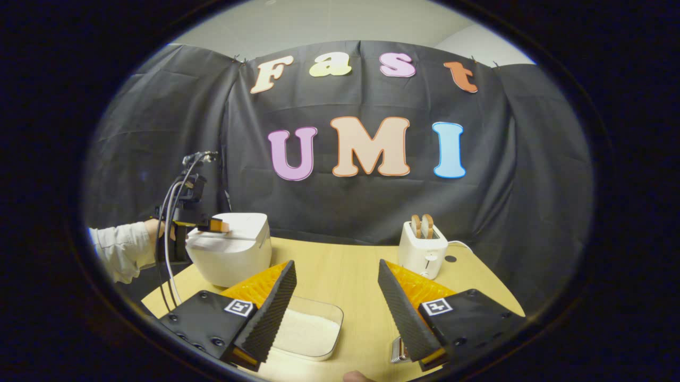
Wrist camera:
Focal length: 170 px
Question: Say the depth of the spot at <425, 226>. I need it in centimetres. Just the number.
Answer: 53.0

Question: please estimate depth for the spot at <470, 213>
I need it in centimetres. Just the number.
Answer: 71.1

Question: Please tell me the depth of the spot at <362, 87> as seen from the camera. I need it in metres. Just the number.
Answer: 0.700

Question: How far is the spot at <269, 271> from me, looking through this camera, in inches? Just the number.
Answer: 4.6

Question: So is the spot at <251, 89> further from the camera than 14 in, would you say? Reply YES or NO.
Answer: YES.

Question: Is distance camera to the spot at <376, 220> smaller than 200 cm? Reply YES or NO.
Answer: YES.

